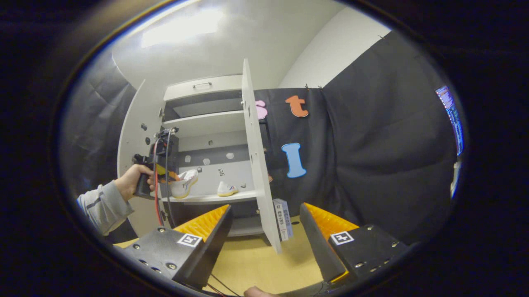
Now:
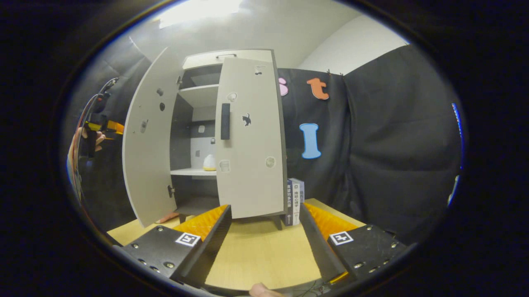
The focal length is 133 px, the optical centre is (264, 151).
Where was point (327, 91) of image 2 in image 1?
[307, 107]
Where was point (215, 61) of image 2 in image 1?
[192, 91]
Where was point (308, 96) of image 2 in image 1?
[288, 115]
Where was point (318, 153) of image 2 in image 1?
[303, 171]
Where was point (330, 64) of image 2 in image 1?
[307, 79]
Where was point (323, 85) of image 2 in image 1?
[302, 101]
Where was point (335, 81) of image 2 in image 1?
[314, 96]
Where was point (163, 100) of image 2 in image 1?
[148, 134]
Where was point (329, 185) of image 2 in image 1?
[319, 199]
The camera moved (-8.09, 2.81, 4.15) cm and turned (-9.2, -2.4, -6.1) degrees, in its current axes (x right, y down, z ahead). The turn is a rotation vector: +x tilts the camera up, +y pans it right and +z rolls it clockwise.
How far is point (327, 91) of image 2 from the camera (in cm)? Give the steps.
In image 1: (307, 107)
Lens distortion: too large to triangulate
Estimated depth ~ 103.6 cm
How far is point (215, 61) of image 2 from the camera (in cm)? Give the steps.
In image 1: (192, 91)
Lens distortion: too large to triangulate
Estimated depth ~ 51.5 cm
